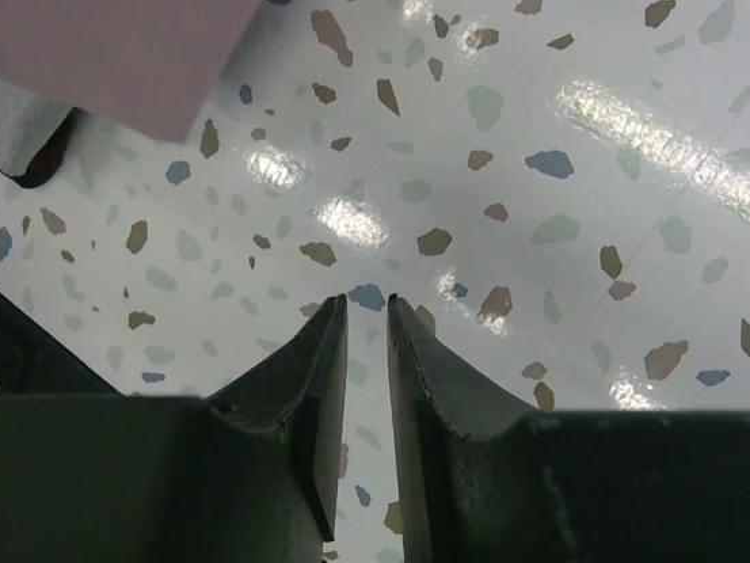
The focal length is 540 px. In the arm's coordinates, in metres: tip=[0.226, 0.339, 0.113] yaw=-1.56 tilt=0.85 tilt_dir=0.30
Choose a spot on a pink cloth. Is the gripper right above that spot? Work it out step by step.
Pink cloth: at (144, 30)
Spot straight below the gripper: (436, 269)
Error right in the picture ≈ -0.103 m
Error up in the picture ≈ 0.098 m
Picture right, in the arm's axes = (cos(yaw), sin(yaw)) = (cos(-1.56), sin(-1.56)) = (0.011, -1.000)
Picture up, in the arm's axes = (-sin(yaw), cos(yaw)) = (1.000, 0.011)
Move = error right × picture right + error up × picture up = -0.103 × (0.011, -1.000) + 0.098 × (1.000, 0.011) = (0.097, 0.104) m
Goal = tip + move = (0.226, 0.339) + (0.097, 0.104) = (0.323, 0.443) m
Distance to move = √(0.097² + 0.104²) = 0.142 m
Lined up (within 0.02 m)? 0.142 ≥ 0.02, so no
